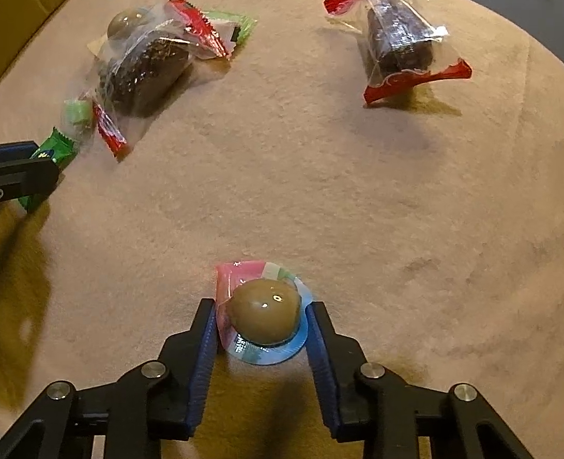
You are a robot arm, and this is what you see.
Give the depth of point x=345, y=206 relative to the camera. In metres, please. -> Estimated at 0.125 metres.
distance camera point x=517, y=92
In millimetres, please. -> Roughly 136 millimetres.
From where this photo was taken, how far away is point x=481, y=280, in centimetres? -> Approximately 11.7 centimetres.
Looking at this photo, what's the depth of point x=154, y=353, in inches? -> Around 4.5 inches.
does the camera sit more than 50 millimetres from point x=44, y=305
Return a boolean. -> true
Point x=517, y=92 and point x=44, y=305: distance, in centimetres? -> Around 27.8 centimetres, point to point.
